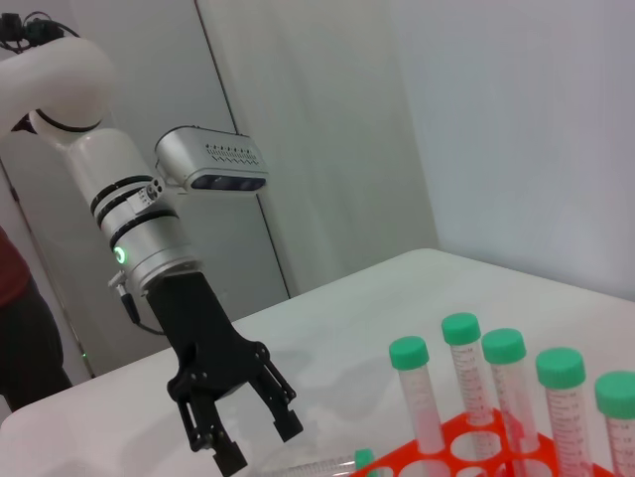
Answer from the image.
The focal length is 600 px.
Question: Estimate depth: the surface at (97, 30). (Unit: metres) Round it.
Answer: 1.8 m.

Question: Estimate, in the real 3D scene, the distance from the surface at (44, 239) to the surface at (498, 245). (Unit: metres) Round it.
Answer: 1.7 m.

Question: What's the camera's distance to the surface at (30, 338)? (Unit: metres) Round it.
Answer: 1.4 m.

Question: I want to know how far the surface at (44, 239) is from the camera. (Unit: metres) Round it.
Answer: 2.0 m.

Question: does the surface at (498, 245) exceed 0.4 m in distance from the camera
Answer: Yes.

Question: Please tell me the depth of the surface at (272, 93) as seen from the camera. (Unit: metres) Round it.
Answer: 1.6 m.

